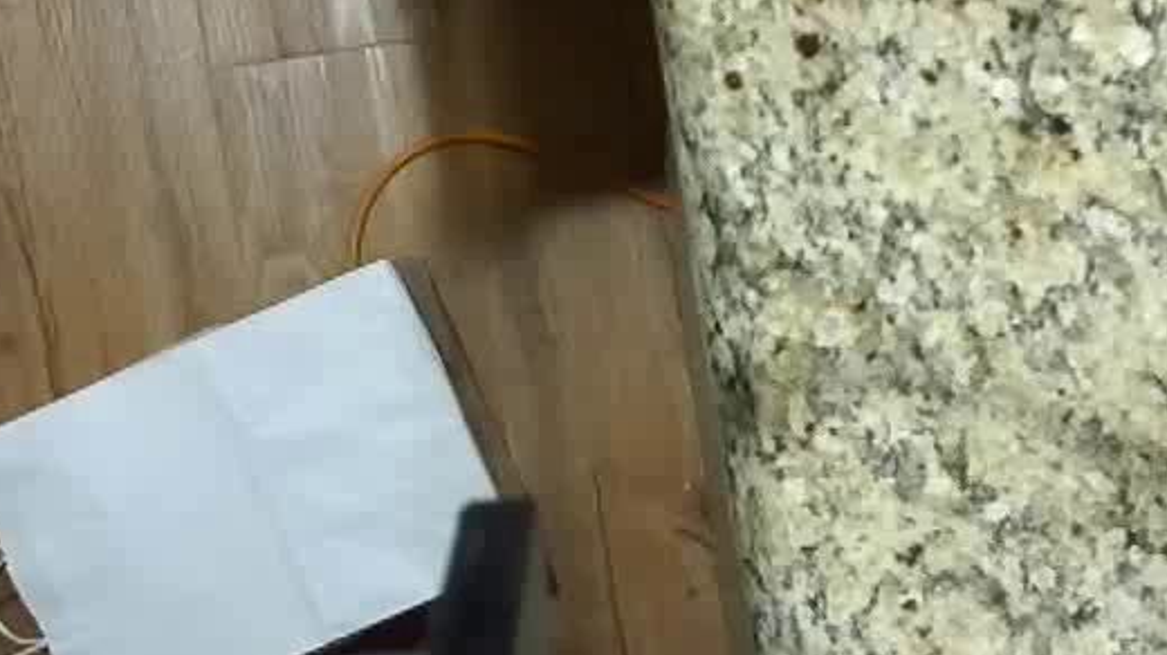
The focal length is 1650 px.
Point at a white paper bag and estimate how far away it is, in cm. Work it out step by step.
Pixel: (234, 494)
Edge pixels: (19, 596), (472, 410)
Size in the image = sqrt((472 - 19)^2 + (596 - 410)^2) = 490 px
True size ≈ 35.6 cm
Depth = focal length * true size / size in the image = 1650 * 35.6 / 490 = 119.9 cm
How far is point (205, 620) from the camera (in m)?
1.207
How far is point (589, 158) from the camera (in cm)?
132.0
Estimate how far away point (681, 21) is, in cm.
44.1
